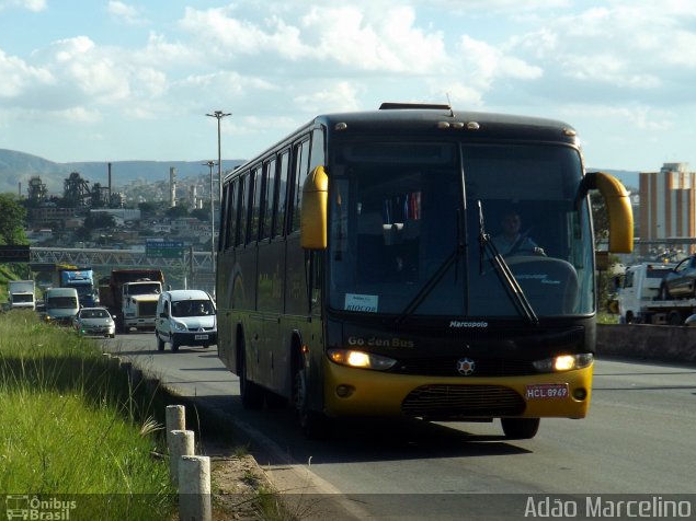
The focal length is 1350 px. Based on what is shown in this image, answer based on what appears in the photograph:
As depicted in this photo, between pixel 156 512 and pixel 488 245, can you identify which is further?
pixel 488 245

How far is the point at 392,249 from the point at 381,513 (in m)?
3.47

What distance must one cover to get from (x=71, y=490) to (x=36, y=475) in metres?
0.49

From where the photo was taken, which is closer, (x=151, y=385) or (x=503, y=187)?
(x=503, y=187)

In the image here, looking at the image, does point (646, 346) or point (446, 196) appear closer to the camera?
point (446, 196)

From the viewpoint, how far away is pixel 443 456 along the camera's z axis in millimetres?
12328

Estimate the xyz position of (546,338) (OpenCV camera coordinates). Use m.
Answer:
(1.76, 0.70, 11.99)

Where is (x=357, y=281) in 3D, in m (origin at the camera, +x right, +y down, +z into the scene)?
(0.09, 0.19, 12.14)

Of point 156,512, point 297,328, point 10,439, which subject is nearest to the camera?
point 156,512

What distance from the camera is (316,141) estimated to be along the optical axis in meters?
13.2

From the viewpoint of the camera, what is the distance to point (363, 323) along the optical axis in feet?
39.3

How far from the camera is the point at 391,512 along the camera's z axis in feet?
30.1

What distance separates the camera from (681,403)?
18.0m

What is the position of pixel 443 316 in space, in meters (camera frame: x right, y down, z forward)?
(0.84, 0.50, 11.88)

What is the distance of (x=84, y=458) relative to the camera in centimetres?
885

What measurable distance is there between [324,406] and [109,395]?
10.3 feet

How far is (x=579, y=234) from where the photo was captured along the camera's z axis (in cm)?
1232

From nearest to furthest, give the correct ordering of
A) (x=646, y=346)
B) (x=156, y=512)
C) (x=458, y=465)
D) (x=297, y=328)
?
(x=156, y=512) < (x=458, y=465) < (x=297, y=328) < (x=646, y=346)

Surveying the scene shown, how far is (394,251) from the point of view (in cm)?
1208

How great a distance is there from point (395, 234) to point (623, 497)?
3.61 meters

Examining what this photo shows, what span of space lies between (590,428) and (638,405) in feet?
10.8

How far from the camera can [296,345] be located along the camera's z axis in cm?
1403

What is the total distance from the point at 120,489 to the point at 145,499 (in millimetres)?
267
